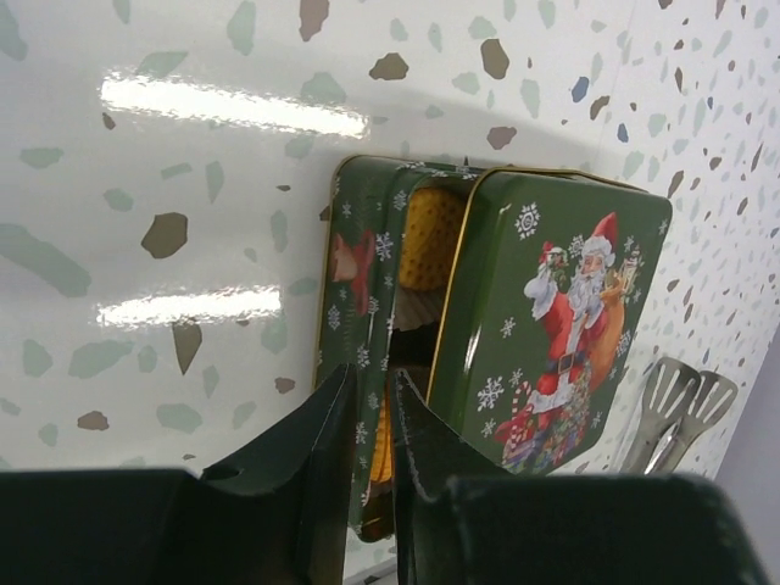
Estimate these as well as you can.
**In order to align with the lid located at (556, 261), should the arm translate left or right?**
right

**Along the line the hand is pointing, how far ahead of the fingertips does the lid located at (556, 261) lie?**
approx. 2.7 in

